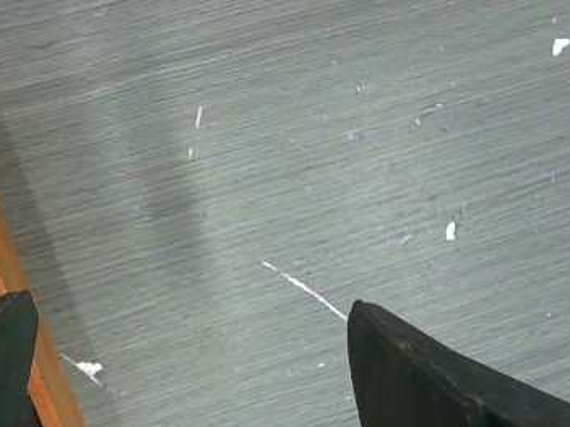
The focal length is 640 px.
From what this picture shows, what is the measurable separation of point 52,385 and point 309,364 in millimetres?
126

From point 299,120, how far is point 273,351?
4.40 inches

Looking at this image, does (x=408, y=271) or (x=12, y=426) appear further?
(x=408, y=271)

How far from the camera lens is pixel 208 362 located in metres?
0.302

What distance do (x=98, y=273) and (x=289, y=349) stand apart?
0.329 ft

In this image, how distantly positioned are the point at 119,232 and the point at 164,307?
41 mm

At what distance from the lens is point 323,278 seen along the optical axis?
1.030 ft

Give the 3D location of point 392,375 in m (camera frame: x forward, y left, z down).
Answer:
(0.119, -0.019, 0.030)

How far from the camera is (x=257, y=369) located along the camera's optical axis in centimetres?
30.9

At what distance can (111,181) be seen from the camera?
28.3 centimetres

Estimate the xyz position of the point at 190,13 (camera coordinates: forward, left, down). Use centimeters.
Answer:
(28.7, 4.3, -9.0)

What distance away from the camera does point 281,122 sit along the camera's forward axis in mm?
302

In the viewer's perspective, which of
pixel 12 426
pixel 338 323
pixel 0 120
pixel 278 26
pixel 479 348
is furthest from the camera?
pixel 479 348

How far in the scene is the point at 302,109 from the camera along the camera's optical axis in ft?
0.998

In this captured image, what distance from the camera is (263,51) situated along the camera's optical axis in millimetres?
297

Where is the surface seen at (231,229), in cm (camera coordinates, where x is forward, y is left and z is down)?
(30.0, 2.6, 0.8)

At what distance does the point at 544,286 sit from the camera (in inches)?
13.62

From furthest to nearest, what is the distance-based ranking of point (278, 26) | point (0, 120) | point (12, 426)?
point (278, 26)
point (0, 120)
point (12, 426)

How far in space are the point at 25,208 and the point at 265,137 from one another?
0.115 metres

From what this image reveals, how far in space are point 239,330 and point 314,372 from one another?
1.74 inches

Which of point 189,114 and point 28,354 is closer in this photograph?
point 28,354

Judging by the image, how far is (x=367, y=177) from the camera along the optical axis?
315mm

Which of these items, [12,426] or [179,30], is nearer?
[12,426]
